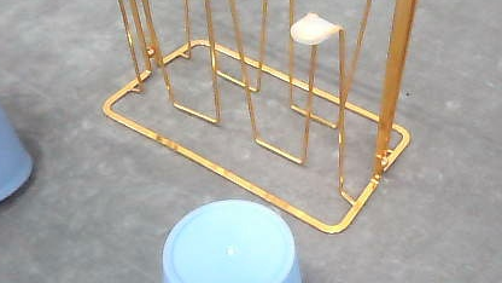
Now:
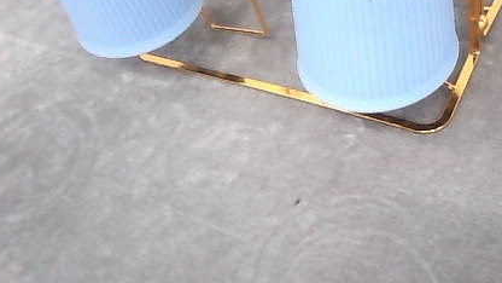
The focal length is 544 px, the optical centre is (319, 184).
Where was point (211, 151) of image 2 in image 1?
[149, 206]
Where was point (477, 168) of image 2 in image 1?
[357, 268]
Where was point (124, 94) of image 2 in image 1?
[81, 139]
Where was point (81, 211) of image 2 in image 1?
[17, 229]
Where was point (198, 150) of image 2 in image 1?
[137, 202]
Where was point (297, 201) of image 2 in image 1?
hidden
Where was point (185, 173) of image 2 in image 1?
[121, 218]
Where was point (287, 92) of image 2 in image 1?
[225, 173]
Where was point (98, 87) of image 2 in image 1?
[58, 127]
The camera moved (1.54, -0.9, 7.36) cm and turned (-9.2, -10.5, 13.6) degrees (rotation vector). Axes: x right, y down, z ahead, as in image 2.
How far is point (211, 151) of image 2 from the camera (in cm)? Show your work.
In image 1: (149, 206)
Lens distortion: small
Corrected for the turn = (149, 206) rotated by (9.2, 10.5, -13.6) degrees = (252, 146)
Shift in x = 252 - 211 = 41 px
Pixels from centre = 252 - 319 = -67 px
Depth = (focal length * move right - pixels from centre * move ahead) / shift = (544 * 1.54 - (-67) * 7.36) / 41 = (837.76 - (-493.12)) / 41 = 1330.88 / 41 = 32.5 cm
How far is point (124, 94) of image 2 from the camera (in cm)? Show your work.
In image 1: (81, 139)
Lens distortion: small
Corrected for the turn = (81, 139) rotated by (9.2, 10.5, -13.6) degrees = (175, 99)
Shift in x = 175 - 124 = 51 px
Pixels from centre = 175 - 319 = -144 px
Depth = (focal length * move right - pixels from centre * move ahead) / shift = (544 * 1.54 - (-144) * 7.36) / 51 = (837.76 - (-1059.84)) / 51 = 1897.6 / 51 = 37.2 cm
